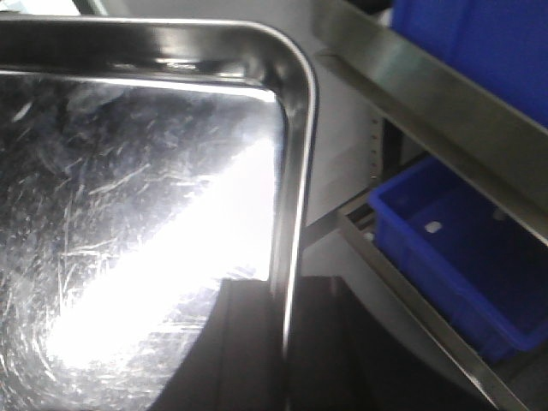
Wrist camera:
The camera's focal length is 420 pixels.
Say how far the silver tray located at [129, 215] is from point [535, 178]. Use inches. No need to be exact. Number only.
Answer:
14
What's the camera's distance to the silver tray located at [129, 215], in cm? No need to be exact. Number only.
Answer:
17
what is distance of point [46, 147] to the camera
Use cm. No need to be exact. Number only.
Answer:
18
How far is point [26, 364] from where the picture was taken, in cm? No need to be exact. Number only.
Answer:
16
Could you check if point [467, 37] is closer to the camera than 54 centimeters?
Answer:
yes
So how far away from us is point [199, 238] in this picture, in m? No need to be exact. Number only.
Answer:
0.17
